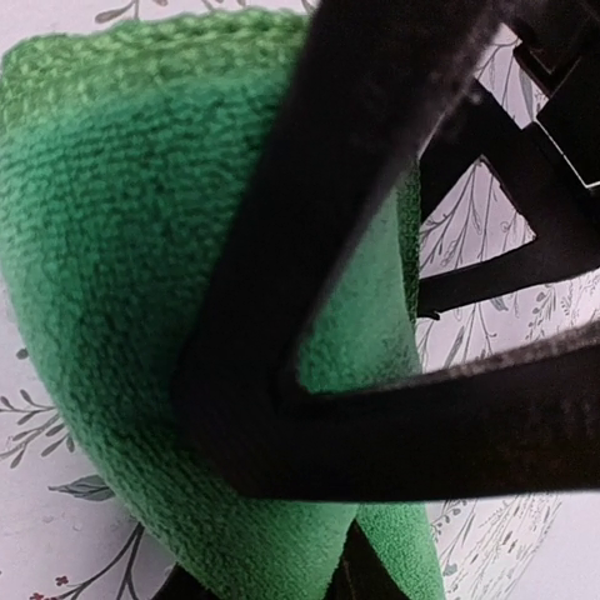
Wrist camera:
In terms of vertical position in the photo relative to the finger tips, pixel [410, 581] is further down.
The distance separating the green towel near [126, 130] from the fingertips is 8.8 cm.
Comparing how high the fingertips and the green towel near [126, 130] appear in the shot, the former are lower.
